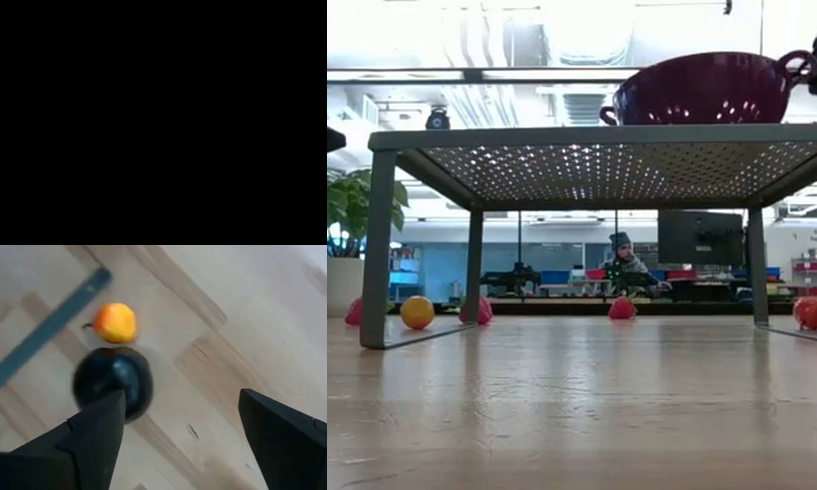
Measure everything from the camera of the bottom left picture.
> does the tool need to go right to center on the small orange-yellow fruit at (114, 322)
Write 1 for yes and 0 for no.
0
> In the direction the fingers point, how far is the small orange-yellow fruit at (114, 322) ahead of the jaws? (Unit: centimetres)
about 7.8 centimetres
